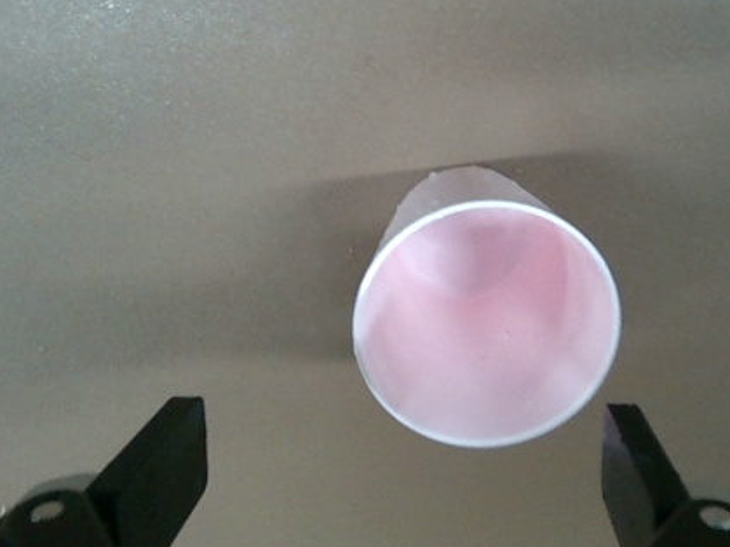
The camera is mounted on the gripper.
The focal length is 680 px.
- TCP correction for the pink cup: Right: 3.4 cm, then up: 1.2 cm.
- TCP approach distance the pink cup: 10.2 cm.
